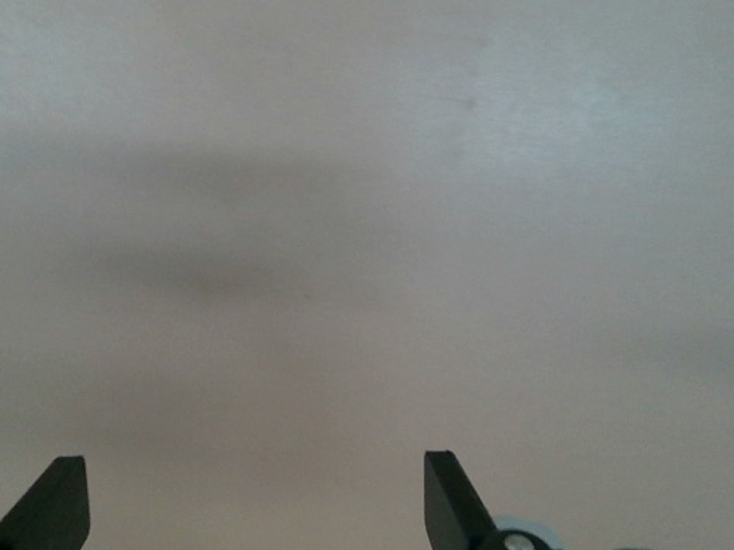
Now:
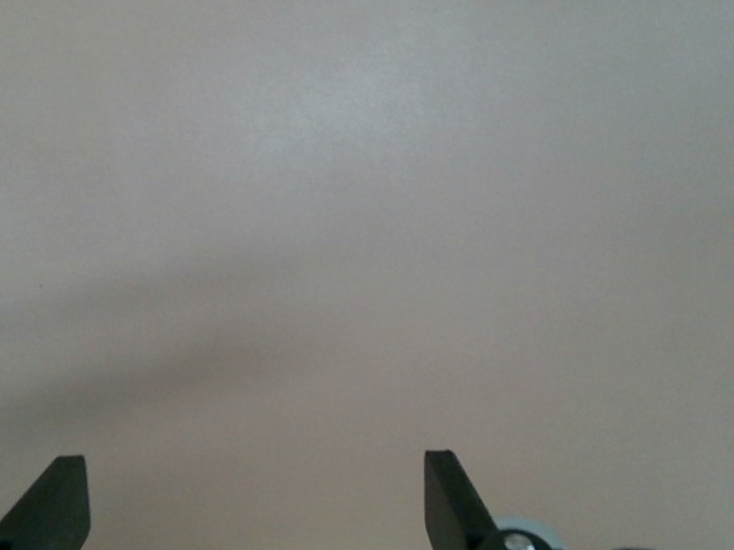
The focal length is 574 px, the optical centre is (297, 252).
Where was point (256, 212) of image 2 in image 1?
[604, 304]
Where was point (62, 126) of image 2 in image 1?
[410, 119]
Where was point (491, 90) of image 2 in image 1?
out of view
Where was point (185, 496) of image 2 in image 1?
out of view
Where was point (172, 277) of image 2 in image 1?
[465, 343]
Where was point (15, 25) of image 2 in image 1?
out of view
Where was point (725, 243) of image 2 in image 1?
out of view
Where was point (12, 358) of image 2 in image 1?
[243, 364]
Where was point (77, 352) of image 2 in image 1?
[318, 385]
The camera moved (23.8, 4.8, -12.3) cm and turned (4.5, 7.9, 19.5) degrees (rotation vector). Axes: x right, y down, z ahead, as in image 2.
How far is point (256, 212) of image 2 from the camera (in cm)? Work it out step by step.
Match in image 1: (604, 304)
Lens distortion: small
With the camera's turn undone = (604, 304) rotated by (-4.5, -7.9, -19.5) degrees = (518, 257)
Parallax in x = 518 - 256 = 262 px
Pixels from centre = 518 - 297 = 221 px
Depth = (focal length * move right - pixels from centre * move ahead) / parallax = (574 * 23.8 - 221 * (-12.3)) / 262 = (13661.2 - (-2718.3)) / 262 = 16379.5 / 262 = 62.5 cm
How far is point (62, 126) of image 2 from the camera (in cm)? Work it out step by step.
Match in image 1: (410, 119)
Lens distortion: small
With the camera's turn undone = (410, 119) rotated by (-4.5, -7.9, -19.5) degrees = (288, 150)
Parallax in x = 288 - 62 = 226 px
Pixels from centre = 288 - 297 = -9 px
Depth = (focal length * move right - pixels from centre * move ahead) / parallax = (574 * 23.8 - (-9) * (-12.3)) / 226 = (13661.2 - 110.7) / 226 = 13550.5 / 226 = 60.0 cm
